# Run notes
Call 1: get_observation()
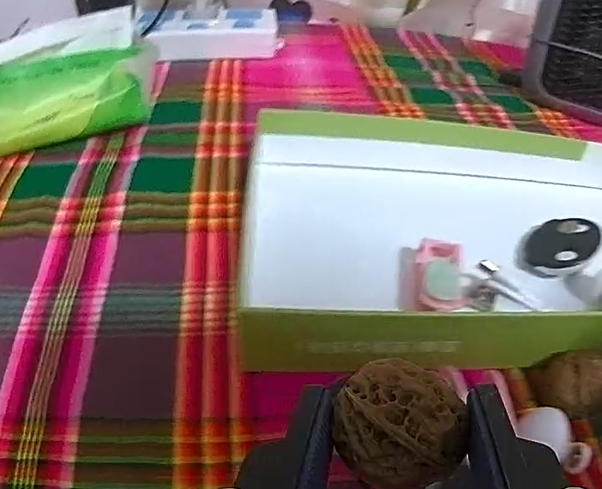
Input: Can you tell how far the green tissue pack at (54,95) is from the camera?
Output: 307 millimetres
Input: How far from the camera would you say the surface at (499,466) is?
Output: 82 millimetres
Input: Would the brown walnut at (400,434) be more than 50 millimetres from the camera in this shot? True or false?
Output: true
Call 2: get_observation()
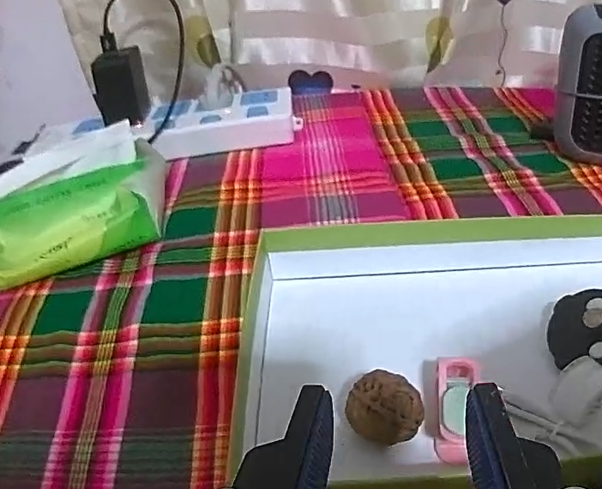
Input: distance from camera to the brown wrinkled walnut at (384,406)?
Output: 198 millimetres
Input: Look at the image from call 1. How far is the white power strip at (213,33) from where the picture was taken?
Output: 427 millimetres
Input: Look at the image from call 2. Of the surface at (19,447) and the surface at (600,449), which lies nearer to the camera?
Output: the surface at (600,449)
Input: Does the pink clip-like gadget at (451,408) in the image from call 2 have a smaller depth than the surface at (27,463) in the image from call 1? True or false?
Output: false
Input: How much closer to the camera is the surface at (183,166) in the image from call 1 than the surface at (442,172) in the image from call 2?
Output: 84 millimetres
